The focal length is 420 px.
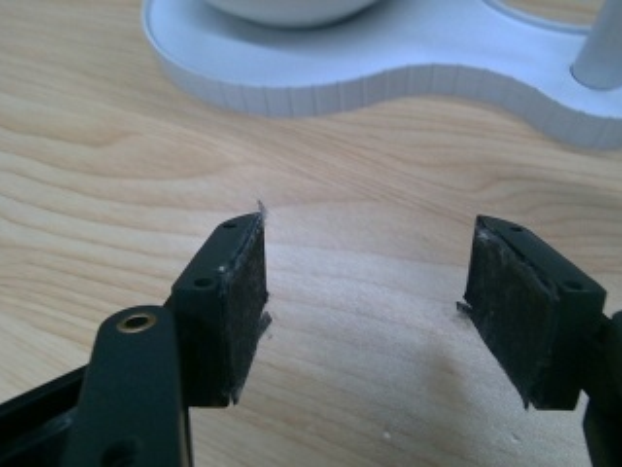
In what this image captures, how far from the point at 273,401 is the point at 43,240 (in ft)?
0.347

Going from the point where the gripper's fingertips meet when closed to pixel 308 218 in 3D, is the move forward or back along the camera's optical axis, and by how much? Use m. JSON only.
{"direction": "forward", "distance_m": 0.039}

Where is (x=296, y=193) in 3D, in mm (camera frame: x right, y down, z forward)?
(-5, -15, 158)

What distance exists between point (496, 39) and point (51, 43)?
0.228 metres

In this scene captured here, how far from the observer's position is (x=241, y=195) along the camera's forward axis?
16.0 centimetres

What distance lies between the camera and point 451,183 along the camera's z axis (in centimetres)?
15.3

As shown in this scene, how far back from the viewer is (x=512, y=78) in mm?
161

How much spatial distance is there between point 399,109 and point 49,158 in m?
0.149

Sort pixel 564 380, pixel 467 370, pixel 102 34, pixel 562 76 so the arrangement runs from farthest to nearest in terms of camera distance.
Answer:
pixel 102 34 > pixel 562 76 > pixel 467 370 > pixel 564 380

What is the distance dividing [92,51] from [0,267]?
129mm

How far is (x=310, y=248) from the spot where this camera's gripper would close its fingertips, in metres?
0.036

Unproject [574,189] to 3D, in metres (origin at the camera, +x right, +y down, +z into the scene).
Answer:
(0.094, -0.016, 0.145)

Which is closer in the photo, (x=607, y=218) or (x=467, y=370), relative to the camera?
(x=467, y=370)

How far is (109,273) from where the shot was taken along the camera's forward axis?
0.483 feet

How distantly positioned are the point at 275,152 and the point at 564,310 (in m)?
0.126

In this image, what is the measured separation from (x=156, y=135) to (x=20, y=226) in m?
0.062

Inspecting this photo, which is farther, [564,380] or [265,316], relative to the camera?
[265,316]

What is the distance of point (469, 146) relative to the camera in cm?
16.2

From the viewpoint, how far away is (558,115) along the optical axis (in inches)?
6.03

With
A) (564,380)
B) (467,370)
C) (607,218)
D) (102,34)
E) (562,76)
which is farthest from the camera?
(102,34)

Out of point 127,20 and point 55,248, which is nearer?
point 55,248

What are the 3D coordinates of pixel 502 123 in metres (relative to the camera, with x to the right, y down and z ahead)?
(0.078, -0.045, 0.167)

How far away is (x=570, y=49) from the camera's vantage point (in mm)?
169

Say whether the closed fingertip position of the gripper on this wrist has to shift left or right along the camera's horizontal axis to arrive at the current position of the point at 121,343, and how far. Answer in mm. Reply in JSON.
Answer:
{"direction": "left", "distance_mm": 43}

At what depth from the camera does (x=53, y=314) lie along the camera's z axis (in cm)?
14.1

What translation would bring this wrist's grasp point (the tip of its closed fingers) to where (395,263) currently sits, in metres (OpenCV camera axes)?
(0.013, 0.003, 0.026)

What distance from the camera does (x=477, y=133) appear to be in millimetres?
165
